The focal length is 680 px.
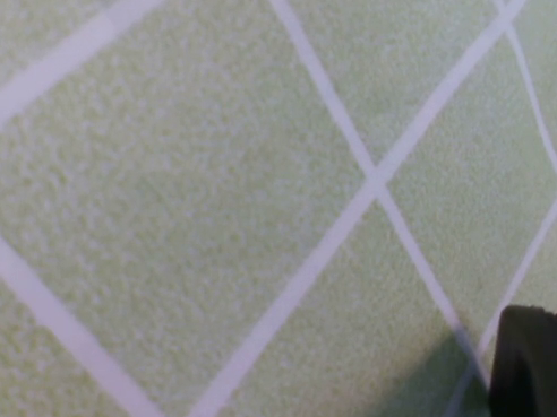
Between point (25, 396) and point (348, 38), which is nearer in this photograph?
point (25, 396)

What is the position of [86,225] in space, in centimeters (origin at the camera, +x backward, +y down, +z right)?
(-6.7, 0.2, -1.9)

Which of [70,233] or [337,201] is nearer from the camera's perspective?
[70,233]

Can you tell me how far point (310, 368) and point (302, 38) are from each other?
0.043m

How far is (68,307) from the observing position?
66 millimetres

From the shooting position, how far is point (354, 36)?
0.095 metres

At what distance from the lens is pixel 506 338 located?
0.108 meters

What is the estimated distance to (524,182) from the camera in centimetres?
12.6

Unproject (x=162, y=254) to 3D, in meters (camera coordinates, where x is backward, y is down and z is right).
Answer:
(-0.073, 0.005, -0.012)

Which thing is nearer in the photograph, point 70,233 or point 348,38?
point 70,233

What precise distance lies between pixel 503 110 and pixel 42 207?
0.282 ft

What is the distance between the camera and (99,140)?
6.8cm

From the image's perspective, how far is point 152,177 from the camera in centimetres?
7.2

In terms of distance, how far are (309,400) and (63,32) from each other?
5.3cm

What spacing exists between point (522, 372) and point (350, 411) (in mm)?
26

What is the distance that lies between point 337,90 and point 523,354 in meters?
0.047

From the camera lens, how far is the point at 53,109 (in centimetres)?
6.5

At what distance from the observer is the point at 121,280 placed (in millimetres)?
70

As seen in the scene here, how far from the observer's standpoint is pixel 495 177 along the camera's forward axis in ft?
0.392

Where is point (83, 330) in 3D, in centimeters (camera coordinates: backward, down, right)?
(-6.7, 1.2, -1.9)

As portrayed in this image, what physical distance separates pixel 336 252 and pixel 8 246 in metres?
0.044
